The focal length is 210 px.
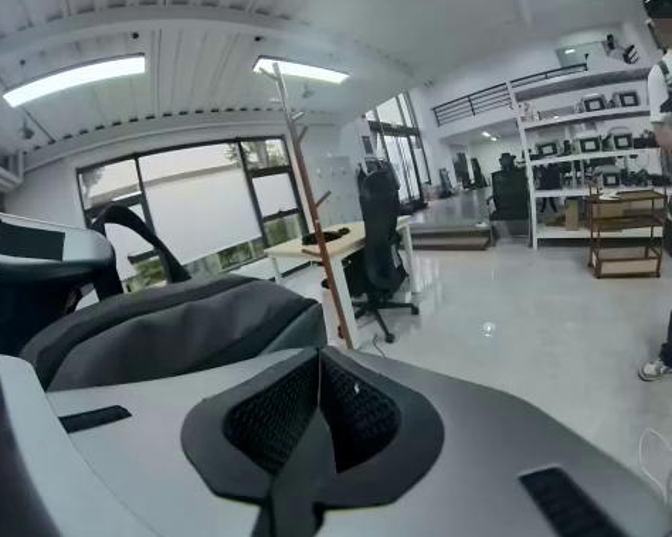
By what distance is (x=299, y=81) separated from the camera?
210.2 cm

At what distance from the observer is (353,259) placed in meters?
1.323

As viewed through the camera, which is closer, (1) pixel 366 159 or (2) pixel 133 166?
(2) pixel 133 166

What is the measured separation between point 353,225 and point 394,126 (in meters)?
3.815

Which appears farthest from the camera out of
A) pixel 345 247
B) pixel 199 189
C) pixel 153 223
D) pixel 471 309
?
pixel 199 189

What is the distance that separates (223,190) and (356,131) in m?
2.987

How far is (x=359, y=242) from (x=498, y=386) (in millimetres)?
1029

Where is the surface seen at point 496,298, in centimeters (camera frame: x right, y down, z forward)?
(119.3, 24.3, 141.2)

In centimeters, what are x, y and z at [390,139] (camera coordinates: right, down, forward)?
(123.6, -278.1, 412.8)

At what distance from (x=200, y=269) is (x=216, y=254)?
31.9 centimetres

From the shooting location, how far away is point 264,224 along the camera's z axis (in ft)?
10.765

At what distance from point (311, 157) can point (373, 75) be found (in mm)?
1654

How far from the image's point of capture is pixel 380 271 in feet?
4.190

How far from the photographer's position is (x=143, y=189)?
2.036m

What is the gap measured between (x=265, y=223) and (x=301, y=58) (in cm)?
237.7

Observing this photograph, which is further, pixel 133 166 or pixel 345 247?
pixel 133 166

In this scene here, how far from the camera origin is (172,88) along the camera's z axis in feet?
4.527

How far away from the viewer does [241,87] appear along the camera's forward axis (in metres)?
1.858

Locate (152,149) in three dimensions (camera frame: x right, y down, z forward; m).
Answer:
(-2.422, -1.528, 1.983)

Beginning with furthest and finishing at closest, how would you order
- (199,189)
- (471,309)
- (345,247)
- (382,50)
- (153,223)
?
(199,189)
(153,223)
(382,50)
(471,309)
(345,247)

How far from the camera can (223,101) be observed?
2009 mm

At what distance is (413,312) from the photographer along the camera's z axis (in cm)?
155.5

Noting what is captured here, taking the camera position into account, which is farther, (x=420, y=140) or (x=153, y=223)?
(x=420, y=140)
